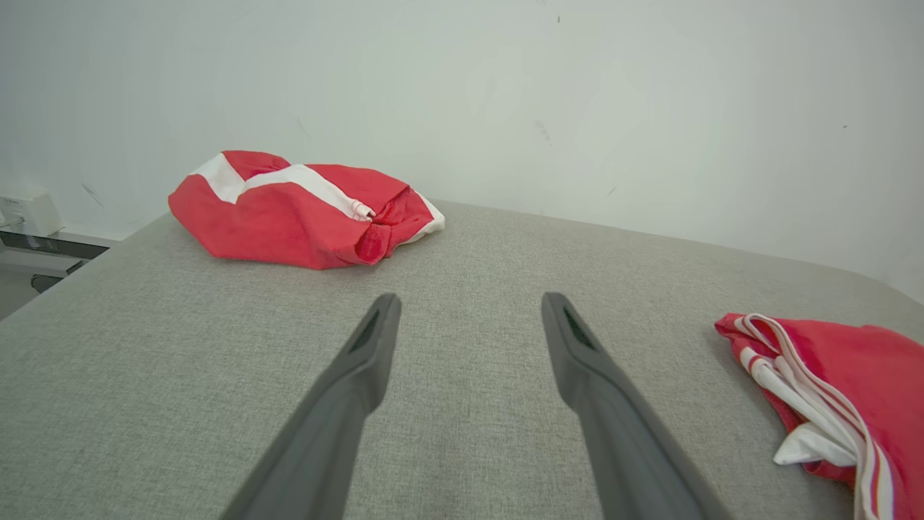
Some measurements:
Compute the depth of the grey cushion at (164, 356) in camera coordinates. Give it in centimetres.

around 20.0 cm

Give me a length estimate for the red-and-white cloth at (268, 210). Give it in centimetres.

around 24.8 cm

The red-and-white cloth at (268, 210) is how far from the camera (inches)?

around 11.1 in

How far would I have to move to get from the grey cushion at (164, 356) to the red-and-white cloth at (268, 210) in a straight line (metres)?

around 0.125 m

